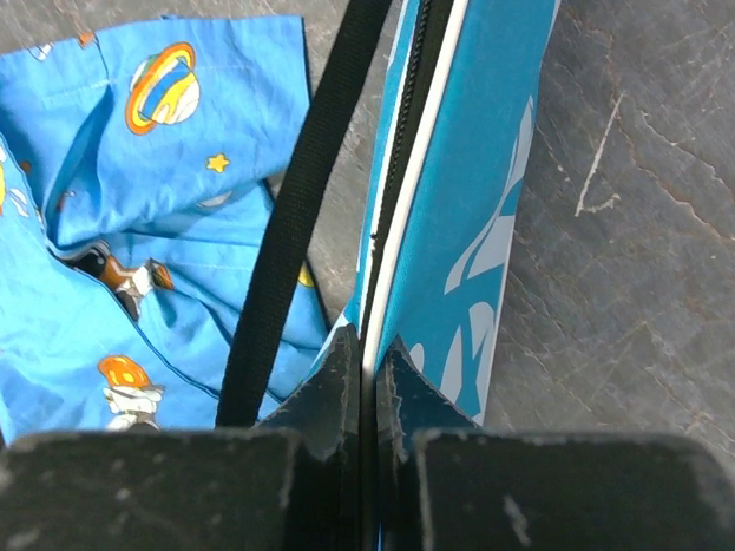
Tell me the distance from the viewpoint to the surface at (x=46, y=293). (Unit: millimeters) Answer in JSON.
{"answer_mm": 313}

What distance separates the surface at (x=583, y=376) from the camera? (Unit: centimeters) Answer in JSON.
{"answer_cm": 30.2}

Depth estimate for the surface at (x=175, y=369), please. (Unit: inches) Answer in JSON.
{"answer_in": 11.8}

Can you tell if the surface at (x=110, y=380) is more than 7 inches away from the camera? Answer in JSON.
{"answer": true}

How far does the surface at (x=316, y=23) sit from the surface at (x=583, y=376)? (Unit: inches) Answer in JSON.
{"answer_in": 10.1}

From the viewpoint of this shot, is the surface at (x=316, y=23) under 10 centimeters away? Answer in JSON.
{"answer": false}

